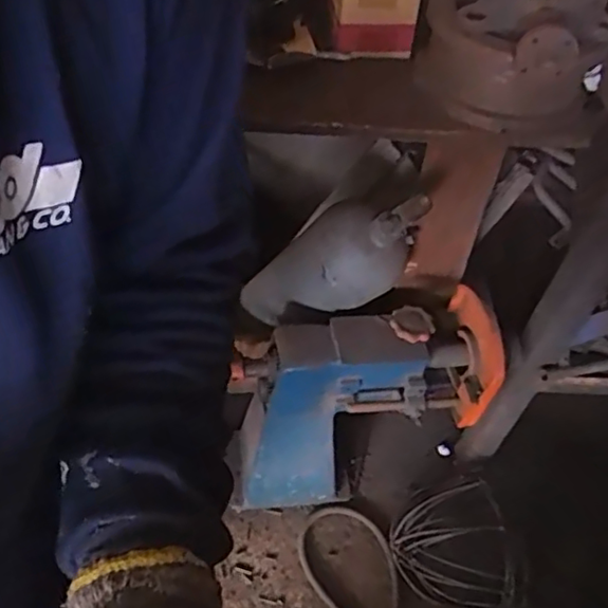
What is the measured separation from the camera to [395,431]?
1.380m

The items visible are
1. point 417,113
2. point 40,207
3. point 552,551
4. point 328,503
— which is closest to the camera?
point 40,207

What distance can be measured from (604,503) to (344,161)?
922mm

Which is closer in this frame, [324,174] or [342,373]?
[342,373]

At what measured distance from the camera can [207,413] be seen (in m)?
0.322

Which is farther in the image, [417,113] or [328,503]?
[328,503]

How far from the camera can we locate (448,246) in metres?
1.032

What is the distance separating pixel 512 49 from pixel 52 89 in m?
0.646

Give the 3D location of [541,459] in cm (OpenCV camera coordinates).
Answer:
(55.4, 36.3, 156.1)

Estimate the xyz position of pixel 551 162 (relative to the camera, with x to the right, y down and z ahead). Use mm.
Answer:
(441, -253, 1191)

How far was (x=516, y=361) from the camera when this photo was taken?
42.87 inches

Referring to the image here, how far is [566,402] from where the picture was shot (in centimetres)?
150.8

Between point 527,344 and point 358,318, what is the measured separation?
0.257m

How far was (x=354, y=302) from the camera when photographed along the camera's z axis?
101.0 cm

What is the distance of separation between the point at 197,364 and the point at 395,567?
1.037 m

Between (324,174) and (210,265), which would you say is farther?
(324,174)

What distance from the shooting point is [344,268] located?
3.158 ft

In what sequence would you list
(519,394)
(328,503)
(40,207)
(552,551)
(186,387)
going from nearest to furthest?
(40,207) < (186,387) < (519,394) < (328,503) < (552,551)

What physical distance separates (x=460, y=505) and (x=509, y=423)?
0.596 feet

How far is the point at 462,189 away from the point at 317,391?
1.289 feet

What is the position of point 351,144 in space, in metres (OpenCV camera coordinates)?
(0.089, -0.300, 1.238)

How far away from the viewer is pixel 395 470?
1.340 metres

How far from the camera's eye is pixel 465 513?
1.226 metres
